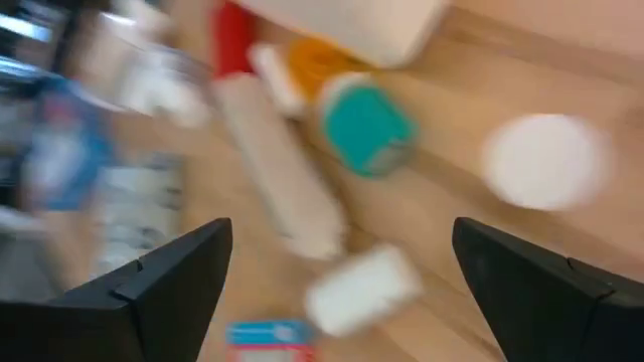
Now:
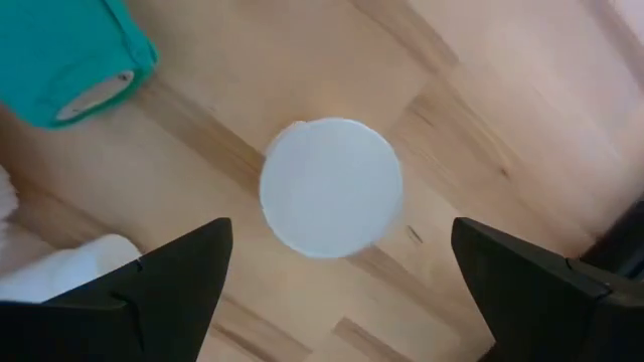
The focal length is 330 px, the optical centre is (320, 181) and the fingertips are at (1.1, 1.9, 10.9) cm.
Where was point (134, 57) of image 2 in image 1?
[397, 128]
